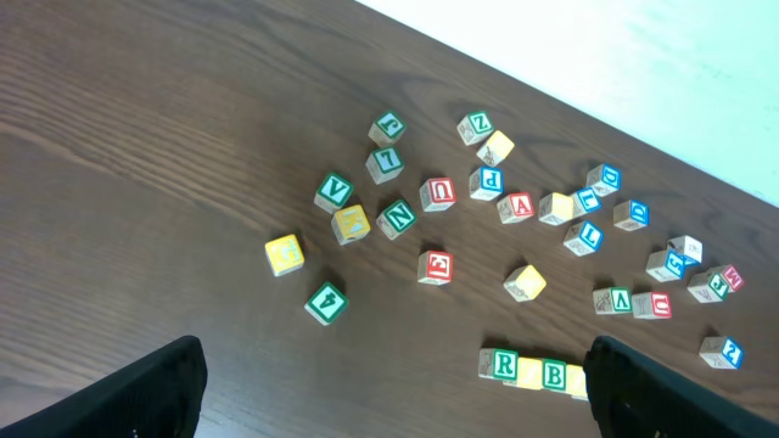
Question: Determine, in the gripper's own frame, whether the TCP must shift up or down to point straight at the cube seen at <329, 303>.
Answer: down

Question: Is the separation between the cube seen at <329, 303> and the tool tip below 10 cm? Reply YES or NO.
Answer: NO

